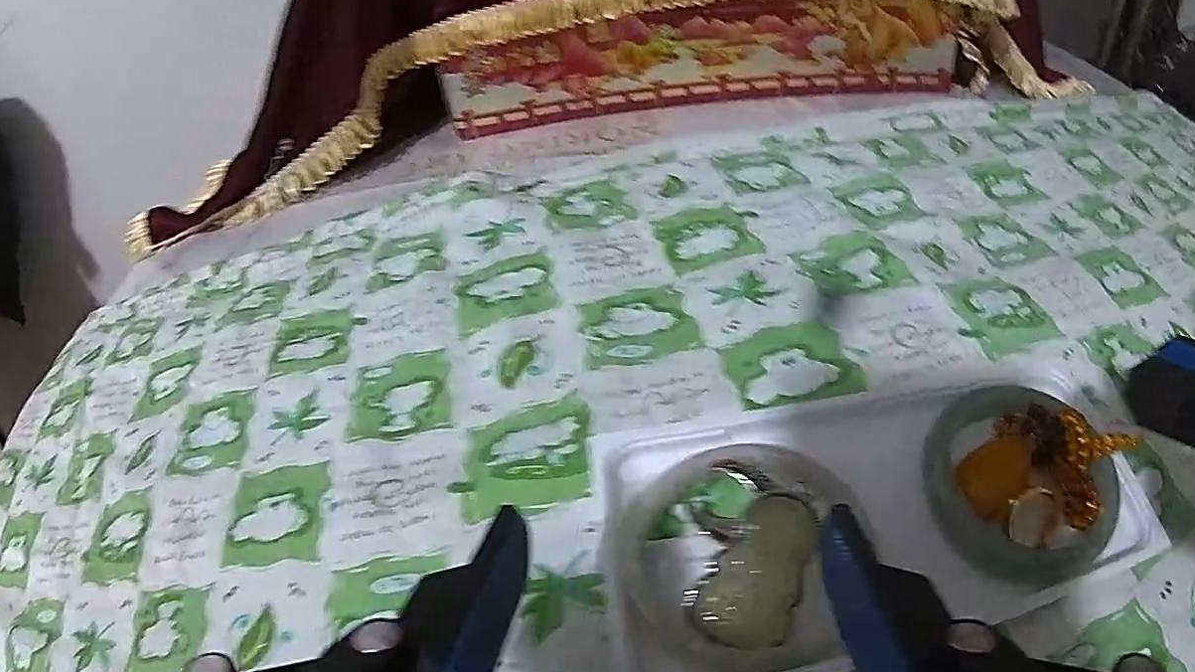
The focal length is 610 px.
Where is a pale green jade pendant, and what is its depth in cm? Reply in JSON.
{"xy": [755, 583], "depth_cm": 15.1}
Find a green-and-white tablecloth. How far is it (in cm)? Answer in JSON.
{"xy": [278, 384], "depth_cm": 22.2}
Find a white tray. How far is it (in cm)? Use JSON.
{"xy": [884, 409], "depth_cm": 19.3}
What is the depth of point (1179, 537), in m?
0.149
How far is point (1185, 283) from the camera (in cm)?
24.0
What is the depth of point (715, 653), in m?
0.142
